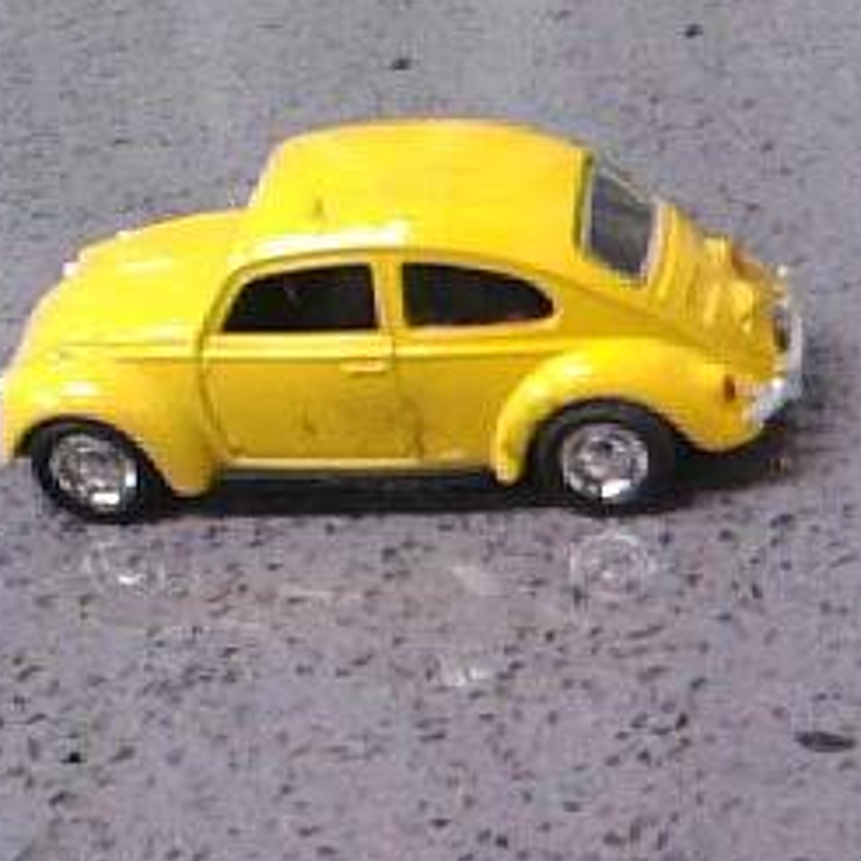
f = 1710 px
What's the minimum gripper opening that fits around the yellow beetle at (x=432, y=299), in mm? 47
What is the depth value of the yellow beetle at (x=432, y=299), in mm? 214
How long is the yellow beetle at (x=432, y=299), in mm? 105
